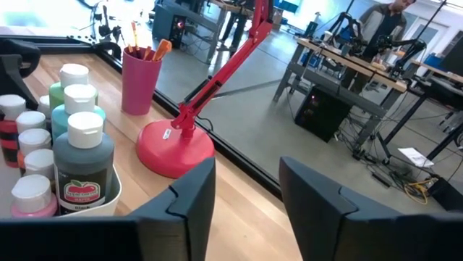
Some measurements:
**Question:** Would the pink cup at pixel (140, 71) appear on the left or right if this photo were shown mirrored?
A: right
B: left
**Answer:** A

**Question:** Is nudging the pink cup to the left in the camera frame the way to close the gap between it and the gripper?
A: no
B: yes
**Answer:** A

**Question:** Someone directly in front of the camera, looking back at it, wants to face the white cap at pixel (31, 191). Should they turn right or left?
A: left
B: right
**Answer:** B

